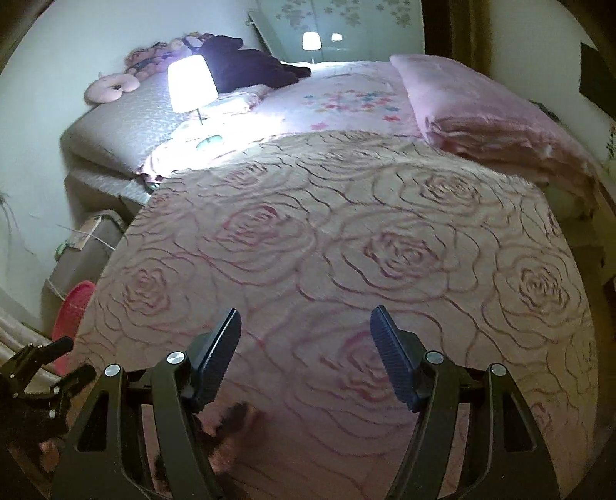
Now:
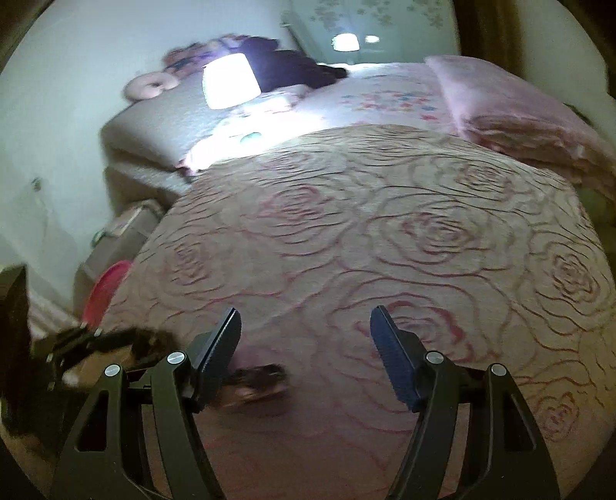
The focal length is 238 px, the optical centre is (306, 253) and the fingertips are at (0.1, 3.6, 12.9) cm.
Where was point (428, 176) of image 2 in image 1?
[391, 190]
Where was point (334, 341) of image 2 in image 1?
[301, 374]
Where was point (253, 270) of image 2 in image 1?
[213, 301]
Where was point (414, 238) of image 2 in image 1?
[377, 262]
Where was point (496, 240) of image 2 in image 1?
[462, 259]
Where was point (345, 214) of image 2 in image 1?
[304, 236]
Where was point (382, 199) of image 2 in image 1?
[342, 218]
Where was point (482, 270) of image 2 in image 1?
[448, 293]
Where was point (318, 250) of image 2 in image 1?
[278, 278]
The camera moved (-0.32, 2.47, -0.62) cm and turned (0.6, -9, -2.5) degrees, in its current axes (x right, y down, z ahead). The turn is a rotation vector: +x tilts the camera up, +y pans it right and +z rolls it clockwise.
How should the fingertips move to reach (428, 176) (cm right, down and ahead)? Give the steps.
In image 1: (391, 190)
Lens distortion: too large to triangulate
Depth: about 22.7 cm
Right of the camera: about 13.4 cm
Down from the camera: about -8.4 cm
From the fingertips = (right, down, depth) - fingertips = (13.4, -8.4, 22.7) - (0.1, 3.6, 12.9) = (13.3, -12.0, 9.8) cm
Would closing now pinch that exact spot? no
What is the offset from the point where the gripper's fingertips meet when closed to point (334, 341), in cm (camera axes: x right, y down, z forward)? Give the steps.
In image 1: (301, 374)
Lens distortion: too large to triangulate
Depth: about 14.9 cm
Right of the camera: about 1.9 cm
Down from the camera: about 5.9 cm
From the fingertips = (right, down, depth) - fingertips = (1.9, 5.9, 14.9) - (0.1, 3.6, 12.9) = (1.8, 2.3, 2.0) cm
Would closing now pinch that exact spot? no
